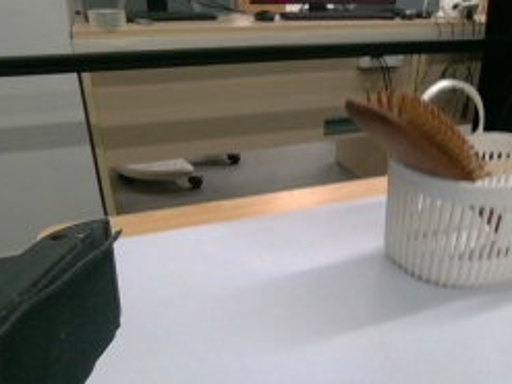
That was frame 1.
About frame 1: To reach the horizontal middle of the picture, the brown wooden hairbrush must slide left.
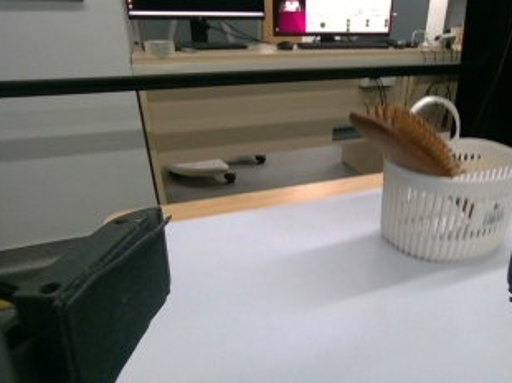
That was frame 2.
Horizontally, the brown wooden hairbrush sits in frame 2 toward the right.
